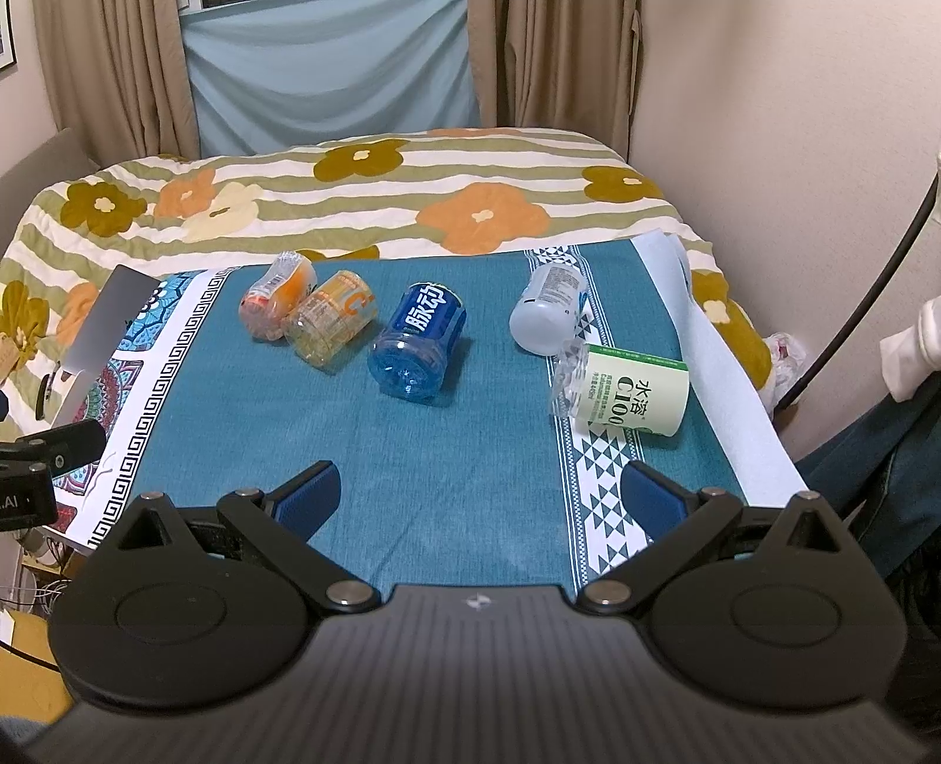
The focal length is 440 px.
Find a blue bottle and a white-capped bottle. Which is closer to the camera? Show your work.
Blue bottle: at (410, 357), depth ~ 34.0 cm
White-capped bottle: at (544, 319), depth ~ 37.5 cm
Comparison: 34.0 < 37.5
Closer: blue bottle
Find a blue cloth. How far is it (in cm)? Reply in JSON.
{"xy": [279, 73], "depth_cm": 125.8}
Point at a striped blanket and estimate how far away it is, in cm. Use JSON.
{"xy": [439, 192], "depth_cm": 99.6}
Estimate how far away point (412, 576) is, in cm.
27.6
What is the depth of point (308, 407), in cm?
37.3
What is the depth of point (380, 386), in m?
0.389
